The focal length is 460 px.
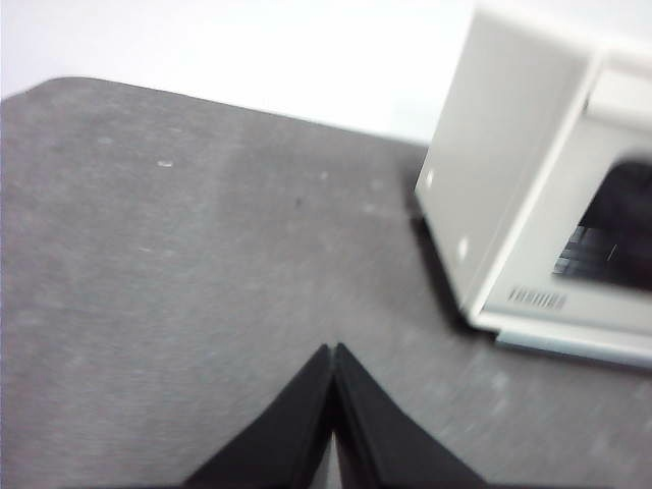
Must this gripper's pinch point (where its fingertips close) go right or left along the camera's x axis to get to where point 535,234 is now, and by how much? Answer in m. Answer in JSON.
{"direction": "right", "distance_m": 0.124}

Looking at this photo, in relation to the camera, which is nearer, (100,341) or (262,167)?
(100,341)

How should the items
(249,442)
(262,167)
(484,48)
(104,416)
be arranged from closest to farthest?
(249,442) < (104,416) < (484,48) < (262,167)

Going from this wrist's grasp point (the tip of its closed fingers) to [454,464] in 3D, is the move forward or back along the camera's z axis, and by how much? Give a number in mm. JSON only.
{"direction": "back", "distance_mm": 55}

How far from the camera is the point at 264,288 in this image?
348 mm

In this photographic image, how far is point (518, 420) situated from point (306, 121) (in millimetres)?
540

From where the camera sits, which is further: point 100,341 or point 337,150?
point 337,150

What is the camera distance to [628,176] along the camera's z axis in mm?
268

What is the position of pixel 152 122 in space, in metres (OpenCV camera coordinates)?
(-0.225, -0.152, 0.576)

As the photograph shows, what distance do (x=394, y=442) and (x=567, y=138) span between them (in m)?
0.233

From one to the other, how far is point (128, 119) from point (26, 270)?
0.314 m

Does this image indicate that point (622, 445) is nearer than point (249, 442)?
No

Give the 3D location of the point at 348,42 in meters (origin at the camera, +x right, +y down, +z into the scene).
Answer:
(0.021, -0.287, 0.656)

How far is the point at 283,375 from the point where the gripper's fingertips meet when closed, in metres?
0.170

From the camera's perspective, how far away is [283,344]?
0.303 m

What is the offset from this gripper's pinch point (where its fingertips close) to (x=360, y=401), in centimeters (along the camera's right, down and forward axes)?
(0.4, 0.0, -3.5)

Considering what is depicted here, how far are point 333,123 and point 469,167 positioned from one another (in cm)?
39.8

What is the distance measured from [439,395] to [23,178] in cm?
38.7

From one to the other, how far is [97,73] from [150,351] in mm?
551

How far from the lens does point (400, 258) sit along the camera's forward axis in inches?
16.85

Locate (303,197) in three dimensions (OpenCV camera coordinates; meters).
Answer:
(-0.033, -0.051, 0.492)

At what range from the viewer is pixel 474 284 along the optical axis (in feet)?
1.056

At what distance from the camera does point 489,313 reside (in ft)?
1.064

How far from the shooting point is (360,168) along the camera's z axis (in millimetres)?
596

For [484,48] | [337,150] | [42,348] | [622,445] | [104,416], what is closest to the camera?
[104,416]

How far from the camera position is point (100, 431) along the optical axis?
8.96 inches

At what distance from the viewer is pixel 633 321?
334 mm
